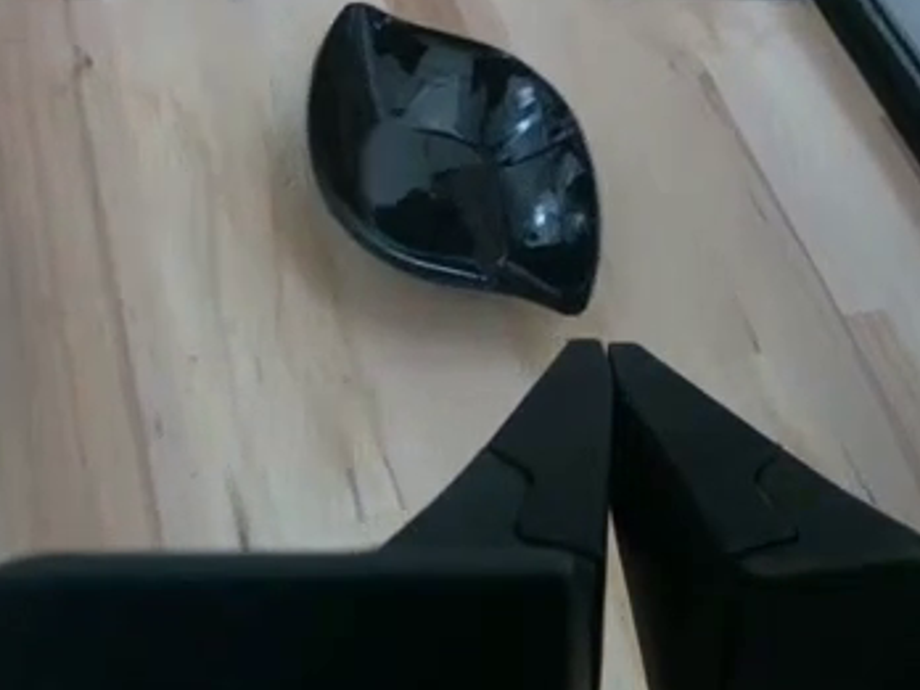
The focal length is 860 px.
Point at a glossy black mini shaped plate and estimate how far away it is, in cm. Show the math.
Location: (450, 146)
Opposite edges: (310, 114), (595, 206)
Size in the image = sqrt((595 - 310)^2 + (206 - 114)^2) = 299 px
Actual size ≈ 8.2 cm
Depth = focal length * actual size / size in the image = 860 * 8.2 / 299 = 23.6 cm
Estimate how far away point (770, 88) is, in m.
0.36
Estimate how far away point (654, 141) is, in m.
0.31
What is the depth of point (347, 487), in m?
0.20
